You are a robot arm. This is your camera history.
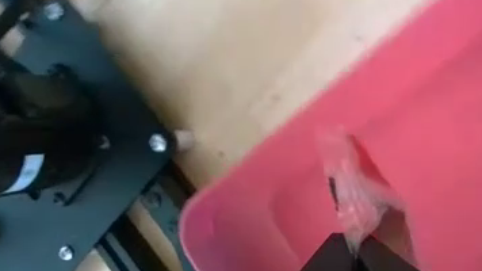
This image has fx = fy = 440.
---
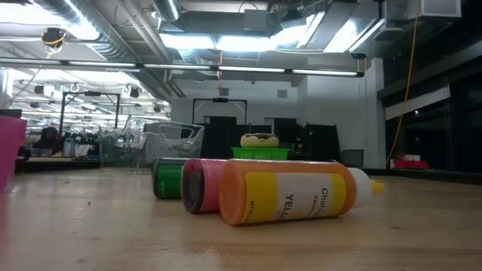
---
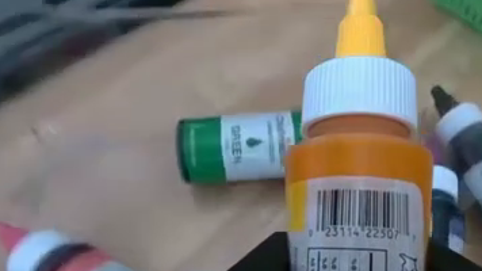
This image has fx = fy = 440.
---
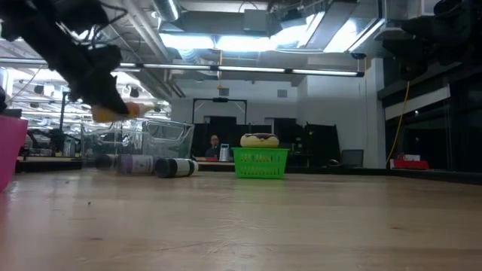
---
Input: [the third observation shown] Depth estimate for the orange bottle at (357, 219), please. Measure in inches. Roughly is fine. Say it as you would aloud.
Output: three inches
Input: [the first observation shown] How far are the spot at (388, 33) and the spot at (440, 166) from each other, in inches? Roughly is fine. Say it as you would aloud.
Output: three inches
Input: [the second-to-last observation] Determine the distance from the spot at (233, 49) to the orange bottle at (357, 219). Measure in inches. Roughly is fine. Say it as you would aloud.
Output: ten inches
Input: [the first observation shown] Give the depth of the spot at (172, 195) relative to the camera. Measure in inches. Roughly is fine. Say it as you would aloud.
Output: ten inches
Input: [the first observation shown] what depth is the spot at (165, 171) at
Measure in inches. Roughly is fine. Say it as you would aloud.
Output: ten inches
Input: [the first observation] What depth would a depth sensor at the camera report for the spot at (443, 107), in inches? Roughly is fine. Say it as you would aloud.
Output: eight inches
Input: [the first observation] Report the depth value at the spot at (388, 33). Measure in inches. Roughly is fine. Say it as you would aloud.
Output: eight inches
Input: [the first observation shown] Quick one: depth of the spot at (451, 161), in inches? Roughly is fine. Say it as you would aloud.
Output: eight inches
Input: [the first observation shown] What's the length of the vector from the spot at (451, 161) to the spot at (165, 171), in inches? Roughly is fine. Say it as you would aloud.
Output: six inches
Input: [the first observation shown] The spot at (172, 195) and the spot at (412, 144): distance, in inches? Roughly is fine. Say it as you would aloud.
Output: five inches
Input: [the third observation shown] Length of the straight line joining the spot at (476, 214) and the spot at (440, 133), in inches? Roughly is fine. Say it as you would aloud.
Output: two inches
